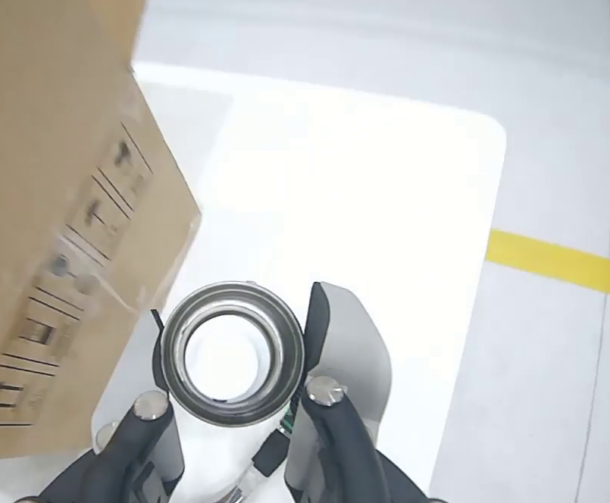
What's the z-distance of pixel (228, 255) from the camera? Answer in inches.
13.4
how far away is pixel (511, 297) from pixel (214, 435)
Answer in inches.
36.0
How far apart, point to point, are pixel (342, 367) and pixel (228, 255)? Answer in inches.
10.3
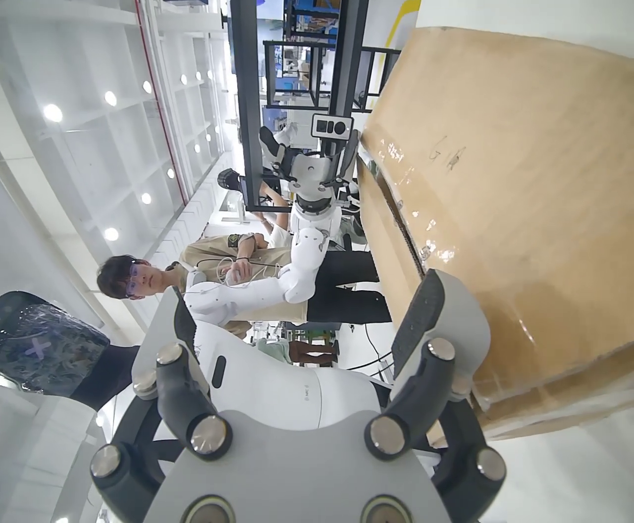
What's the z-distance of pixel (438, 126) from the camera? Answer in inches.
6.4
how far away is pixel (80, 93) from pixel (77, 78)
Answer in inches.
7.5
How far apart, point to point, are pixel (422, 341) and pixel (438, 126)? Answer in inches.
6.3
